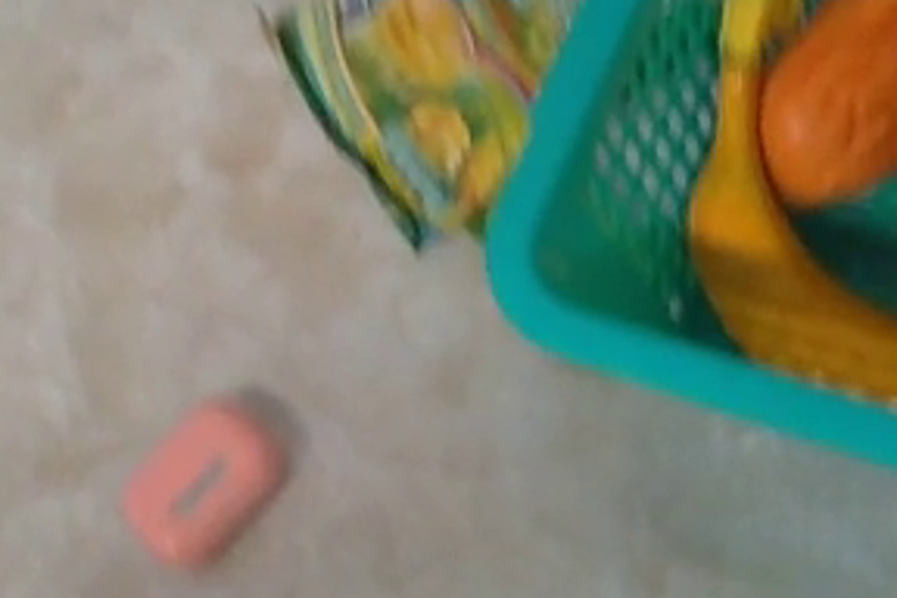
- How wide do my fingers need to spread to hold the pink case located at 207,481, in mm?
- Just about 41 mm.
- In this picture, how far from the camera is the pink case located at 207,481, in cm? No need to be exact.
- 43 cm, roughly.
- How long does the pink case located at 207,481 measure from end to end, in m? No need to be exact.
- Estimated 0.06 m.
